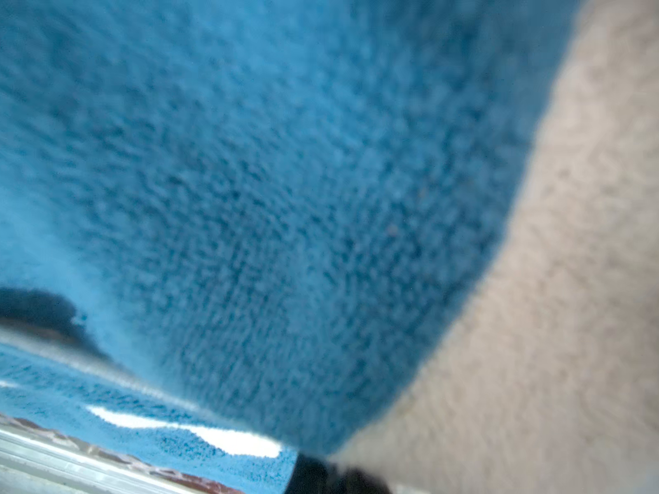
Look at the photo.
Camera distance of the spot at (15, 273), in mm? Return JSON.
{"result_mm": 68}
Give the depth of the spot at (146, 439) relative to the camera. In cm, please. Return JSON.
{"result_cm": 13.1}
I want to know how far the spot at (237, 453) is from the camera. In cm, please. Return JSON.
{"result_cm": 13.2}
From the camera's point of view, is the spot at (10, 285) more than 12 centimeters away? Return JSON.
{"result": false}
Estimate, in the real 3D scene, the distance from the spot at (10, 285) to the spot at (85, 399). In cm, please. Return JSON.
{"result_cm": 5.8}
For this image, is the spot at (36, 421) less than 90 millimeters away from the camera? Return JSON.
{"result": false}
